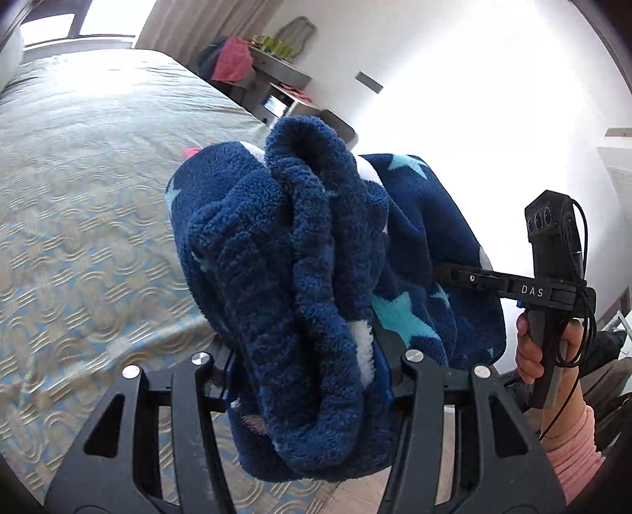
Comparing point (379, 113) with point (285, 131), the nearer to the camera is point (285, 131).
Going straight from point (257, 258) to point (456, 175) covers 2019 mm.
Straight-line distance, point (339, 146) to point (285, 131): 21 mm.
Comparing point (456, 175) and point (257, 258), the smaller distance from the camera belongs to point (257, 258).
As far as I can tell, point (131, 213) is 288 mm from the camera.
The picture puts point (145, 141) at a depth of 384 mm.
